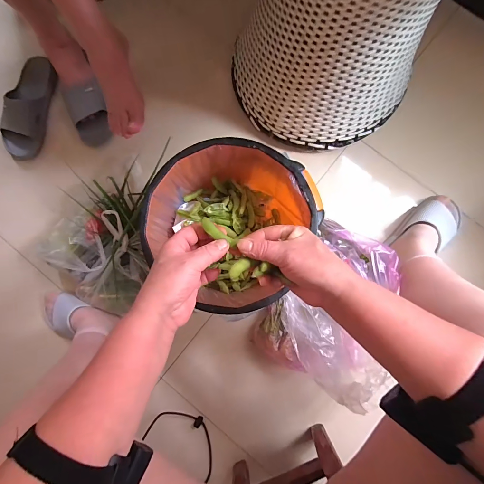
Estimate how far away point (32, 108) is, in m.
0.722
